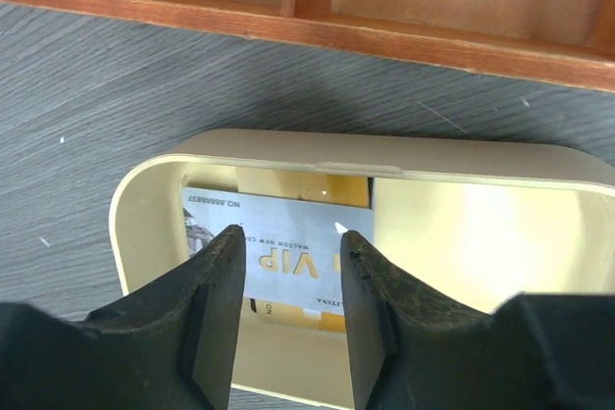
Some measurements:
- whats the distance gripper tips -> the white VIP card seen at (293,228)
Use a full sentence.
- The white VIP card seen at (293,228) lies roughly 3.1 cm from the fingertips.
